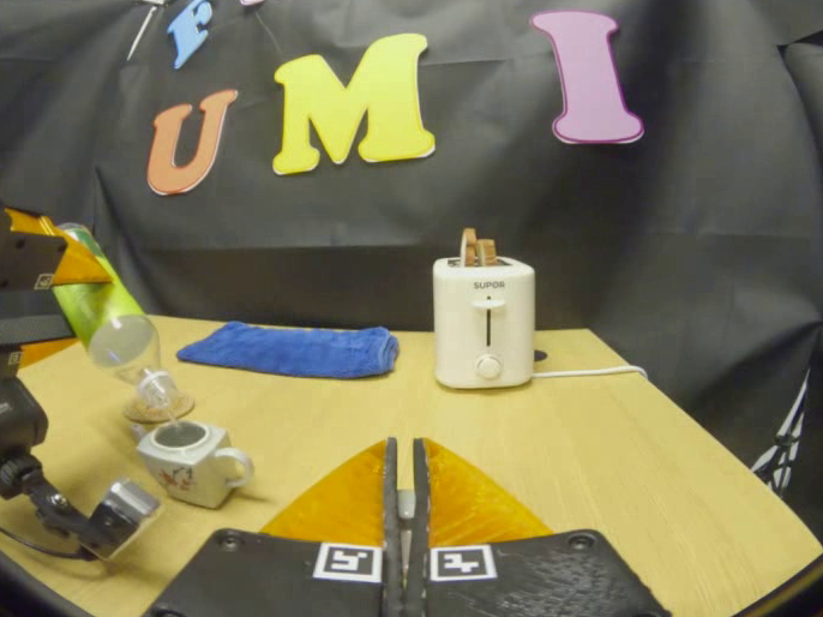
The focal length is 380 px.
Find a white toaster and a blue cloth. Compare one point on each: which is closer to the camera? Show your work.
White toaster: pixel (485, 295), depth ≈ 42.3 cm
Blue cloth: pixel (260, 349), depth ≈ 56.1 cm
Compare the depths: 42.3 < 56.1
Closer to the camera: white toaster
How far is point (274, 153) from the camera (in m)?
0.74
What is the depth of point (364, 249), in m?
0.69
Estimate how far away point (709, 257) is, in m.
0.49
